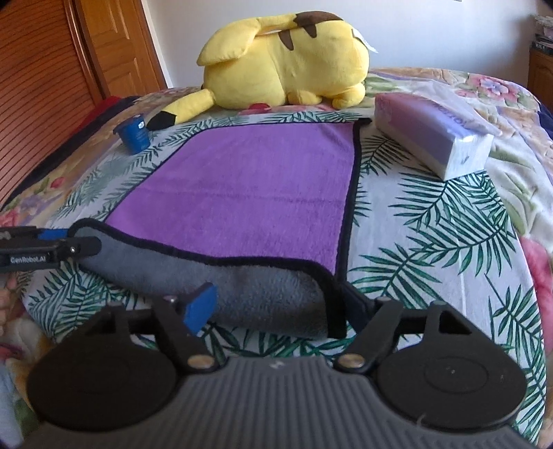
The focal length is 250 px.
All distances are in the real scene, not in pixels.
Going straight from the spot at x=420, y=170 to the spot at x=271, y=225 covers 18.0 cm.
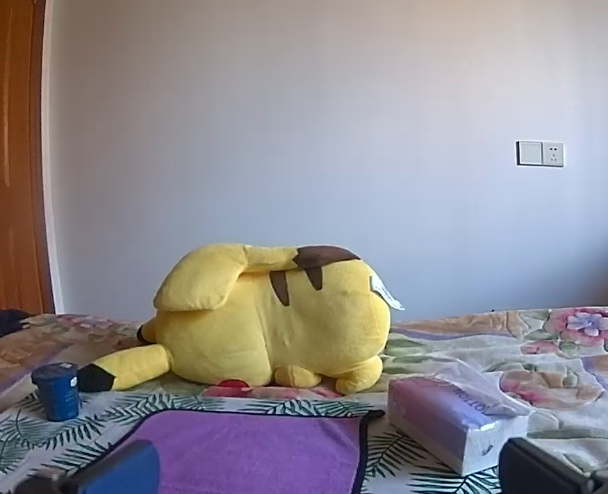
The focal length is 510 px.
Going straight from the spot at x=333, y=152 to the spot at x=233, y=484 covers 141.1 cm.
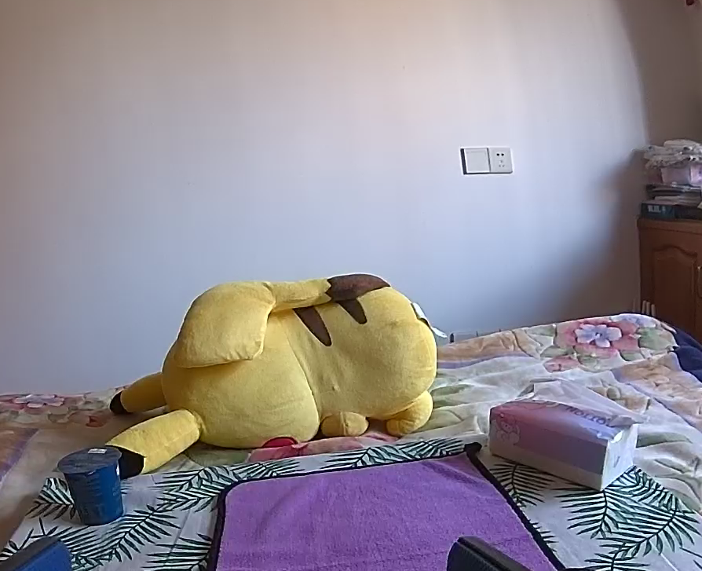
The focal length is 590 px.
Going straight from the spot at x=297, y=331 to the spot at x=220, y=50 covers 122.1 cm.
